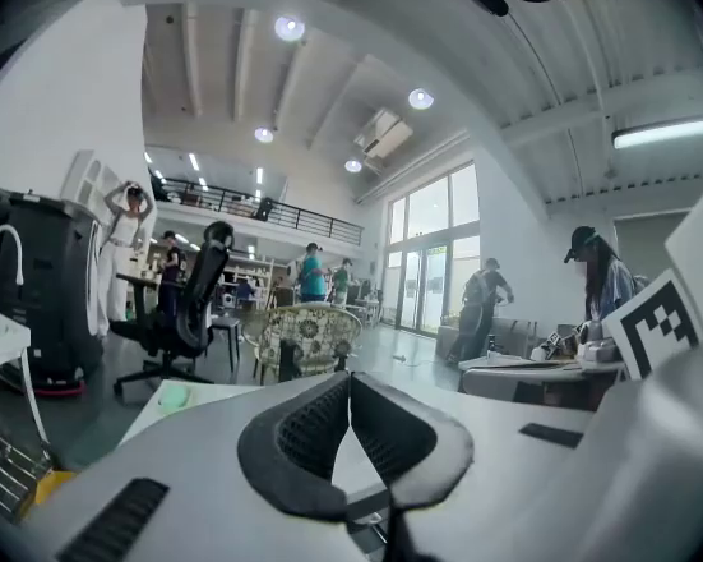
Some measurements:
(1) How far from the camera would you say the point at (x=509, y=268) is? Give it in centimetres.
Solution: 275.9cm
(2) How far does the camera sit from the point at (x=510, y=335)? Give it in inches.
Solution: 91.1in
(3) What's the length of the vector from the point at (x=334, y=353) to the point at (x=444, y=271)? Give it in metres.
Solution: 4.400m
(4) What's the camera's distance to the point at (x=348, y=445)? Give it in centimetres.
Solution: 34.3cm
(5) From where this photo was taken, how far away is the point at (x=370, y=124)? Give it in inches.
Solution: 161.4in
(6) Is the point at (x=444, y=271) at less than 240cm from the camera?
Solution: no
